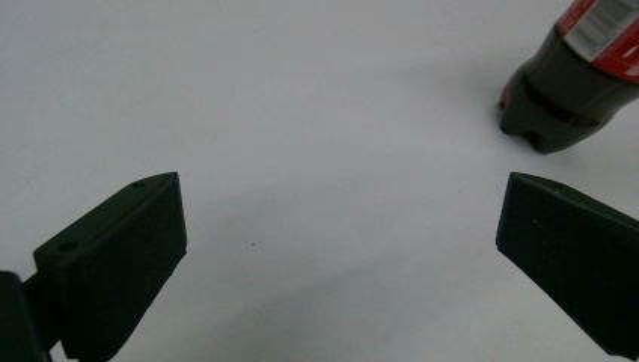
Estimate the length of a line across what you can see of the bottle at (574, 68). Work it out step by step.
True size ≈ 5.3 cm
Opposite edges: (543, 43), (619, 106)
Apparent size = √((619 - 543)² + (106 - 43)²) = 99 px
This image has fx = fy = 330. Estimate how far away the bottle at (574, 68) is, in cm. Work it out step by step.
Depth = focal length × true size / apparent size = 330 × 5.3 / 99 = 17.7 cm
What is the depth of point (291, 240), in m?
0.157
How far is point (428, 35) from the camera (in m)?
0.261
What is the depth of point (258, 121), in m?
0.191
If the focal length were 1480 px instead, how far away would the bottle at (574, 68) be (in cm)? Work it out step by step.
Depth = focal length × true size / apparent size = 1480 × 5.3 / 99 = 79.2 cm
